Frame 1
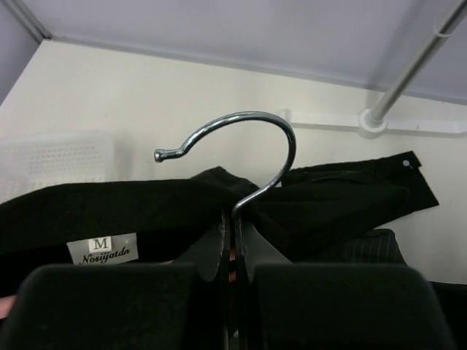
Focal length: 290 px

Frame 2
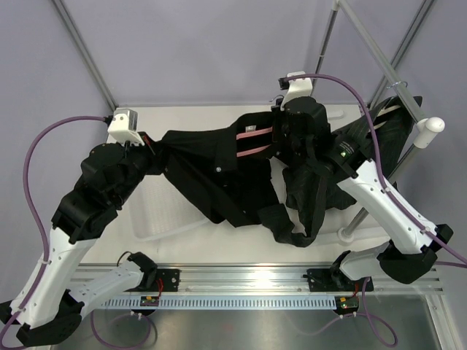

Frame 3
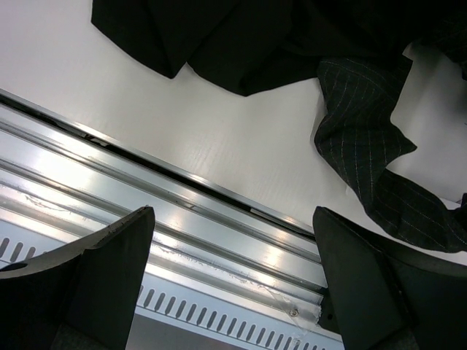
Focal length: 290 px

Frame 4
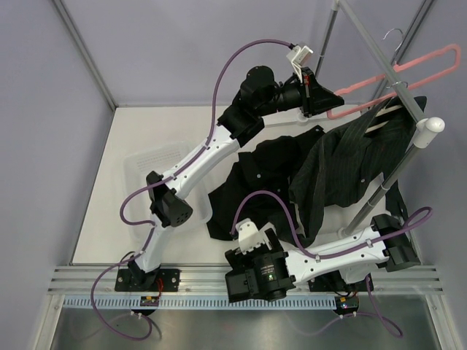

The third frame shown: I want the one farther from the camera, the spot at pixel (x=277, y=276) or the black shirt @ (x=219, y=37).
the spot at pixel (x=277, y=276)
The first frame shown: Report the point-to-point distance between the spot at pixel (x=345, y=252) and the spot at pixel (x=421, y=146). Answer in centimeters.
28.2 centimetres
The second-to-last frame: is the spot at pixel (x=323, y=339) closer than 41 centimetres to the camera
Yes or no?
yes
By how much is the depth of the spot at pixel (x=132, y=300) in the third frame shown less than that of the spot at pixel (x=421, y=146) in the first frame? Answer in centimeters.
45.3 centimetres
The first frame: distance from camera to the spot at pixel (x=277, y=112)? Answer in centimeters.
62.1 centimetres
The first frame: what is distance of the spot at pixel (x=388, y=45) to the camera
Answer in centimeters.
54.7 centimetres
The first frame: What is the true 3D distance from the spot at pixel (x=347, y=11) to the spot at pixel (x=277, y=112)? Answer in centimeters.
22.2 centimetres
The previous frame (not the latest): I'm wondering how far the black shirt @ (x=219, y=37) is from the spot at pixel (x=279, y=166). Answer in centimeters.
13.3 centimetres
